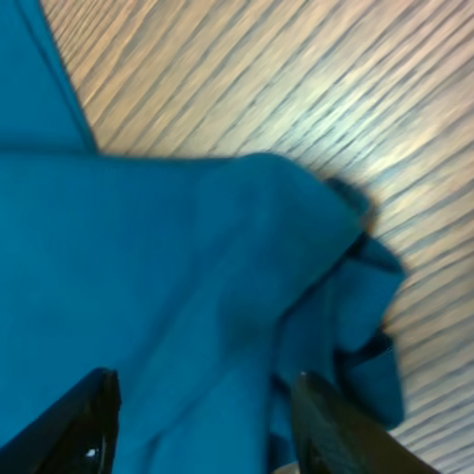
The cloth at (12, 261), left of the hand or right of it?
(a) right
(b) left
b
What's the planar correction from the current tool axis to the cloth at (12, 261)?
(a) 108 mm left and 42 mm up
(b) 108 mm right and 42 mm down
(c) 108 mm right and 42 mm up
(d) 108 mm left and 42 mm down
d
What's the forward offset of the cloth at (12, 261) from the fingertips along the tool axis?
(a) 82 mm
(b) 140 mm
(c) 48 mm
b
